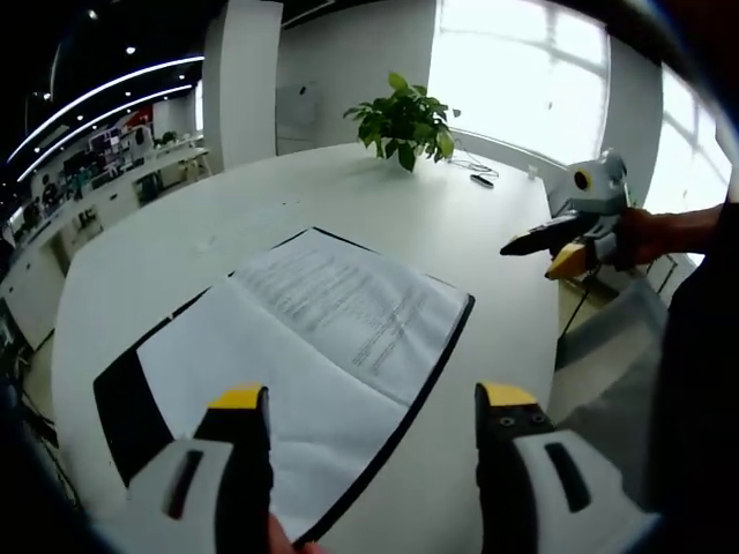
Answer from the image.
the spot at <524, 142> depth: 168.6 cm.
the spot at <311, 72> depth: 224.4 cm.
the spot at <372, 298> depth: 30.5 cm.
